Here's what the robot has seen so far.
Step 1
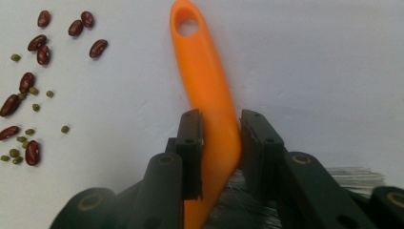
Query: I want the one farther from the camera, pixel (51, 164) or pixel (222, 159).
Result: pixel (51, 164)
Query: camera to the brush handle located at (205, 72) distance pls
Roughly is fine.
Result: 0.10 m
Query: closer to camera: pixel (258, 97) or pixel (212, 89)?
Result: pixel (212, 89)
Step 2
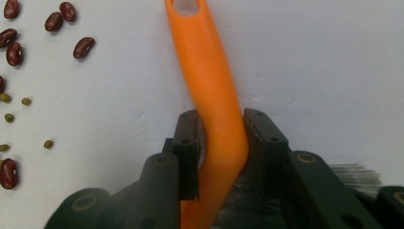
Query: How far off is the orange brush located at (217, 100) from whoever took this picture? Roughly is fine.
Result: 0.08 m
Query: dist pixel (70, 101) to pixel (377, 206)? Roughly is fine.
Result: 0.14 m
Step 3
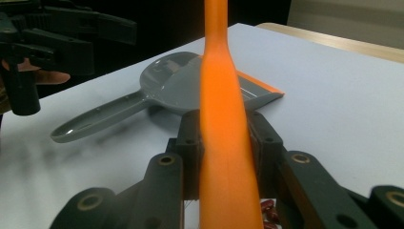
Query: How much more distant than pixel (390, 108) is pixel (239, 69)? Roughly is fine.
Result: 0.11 m
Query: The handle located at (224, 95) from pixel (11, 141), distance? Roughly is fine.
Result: 0.31 m
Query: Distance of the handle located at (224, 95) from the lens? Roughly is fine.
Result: 0.09 m
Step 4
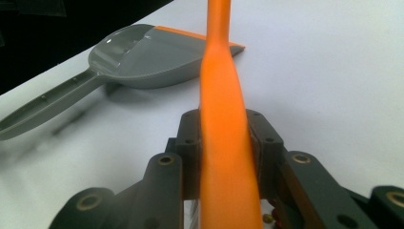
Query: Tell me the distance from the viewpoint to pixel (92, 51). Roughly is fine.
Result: 0.26 m
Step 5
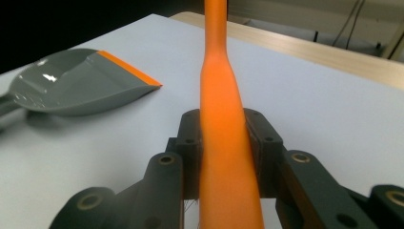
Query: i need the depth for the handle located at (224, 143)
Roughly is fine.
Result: 0.08 m
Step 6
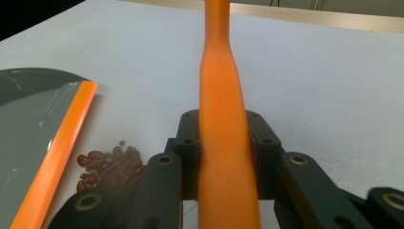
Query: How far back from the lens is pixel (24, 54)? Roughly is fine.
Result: 0.35 m
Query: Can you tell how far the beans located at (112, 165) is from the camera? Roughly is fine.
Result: 0.18 m
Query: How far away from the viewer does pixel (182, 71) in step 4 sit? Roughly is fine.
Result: 0.21 m
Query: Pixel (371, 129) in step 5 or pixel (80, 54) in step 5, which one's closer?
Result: pixel (371, 129) in step 5
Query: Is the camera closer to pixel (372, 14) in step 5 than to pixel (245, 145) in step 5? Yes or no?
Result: no
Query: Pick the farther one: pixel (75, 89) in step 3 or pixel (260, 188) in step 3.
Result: pixel (75, 89) in step 3
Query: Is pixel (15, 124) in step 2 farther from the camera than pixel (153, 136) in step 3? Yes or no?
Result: no
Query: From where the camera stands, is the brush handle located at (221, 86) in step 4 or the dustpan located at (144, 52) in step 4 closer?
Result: the brush handle
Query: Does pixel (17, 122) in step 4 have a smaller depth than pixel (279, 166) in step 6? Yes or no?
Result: no
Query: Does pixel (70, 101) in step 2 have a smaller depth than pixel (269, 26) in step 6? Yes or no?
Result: yes
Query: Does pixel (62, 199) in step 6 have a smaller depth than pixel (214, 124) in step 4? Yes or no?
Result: no
